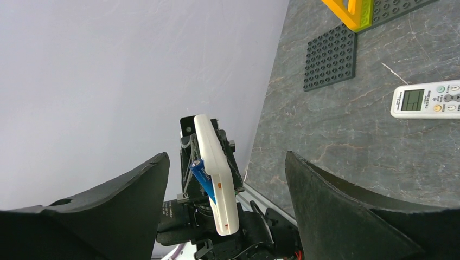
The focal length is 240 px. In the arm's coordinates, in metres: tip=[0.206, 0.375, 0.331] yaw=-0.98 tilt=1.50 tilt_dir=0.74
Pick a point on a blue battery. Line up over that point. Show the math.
Blue battery: pixel (197, 166)
Where the gripper would land: (226, 157)
Offset right in the image ≈ -0.019 m
Offset up in the image ≈ -0.002 m
Image right, in the arm's axes = (cos(yaw), sin(yaw)) = (cos(-0.98), sin(-0.98)) = (0.557, -0.830)
Image up, in the arm's axes = (-sin(yaw), cos(yaw)) = (0.830, 0.557)
Move = offset right * image right + offset up * image up = -0.019 * (0.557, -0.830) + (-0.002) * (0.830, 0.557) = (-0.012, 0.015) m
Target = tip + move = (0.206, 0.375) + (-0.012, 0.015) = (0.194, 0.390) m
Distance to move = sqrt((-0.012)^2 + 0.015^2) = 0.019 m
Lined up before the move (within 0.02 m)? 0.019 < 0.02, so yes
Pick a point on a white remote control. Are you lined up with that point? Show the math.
White remote control: pixel (427, 100)
Where the gripper would land: (226, 157)
Offset right in the image ≈ 0.024 m
Offset up in the image ≈ 0.132 m
Image right, in the arm's axes = (cos(yaw), sin(yaw)) = (cos(-0.98), sin(-0.98)) = (0.557, -0.830)
Image up, in the arm's axes = (-sin(yaw), cos(yaw)) = (0.830, 0.557)
Move = offset right * image right + offset up * image up = 0.024 * (0.557, -0.830) + 0.132 * (0.830, 0.557) = (0.123, 0.054) m
Target = tip + move = (0.206, 0.375) + (0.123, 0.054) = (0.329, 0.429) m
Distance to move = sqrt(0.123^2 + 0.054^2) = 0.134 m
Lined up (within 0.02 m)? 0.134 >= 0.02, so no
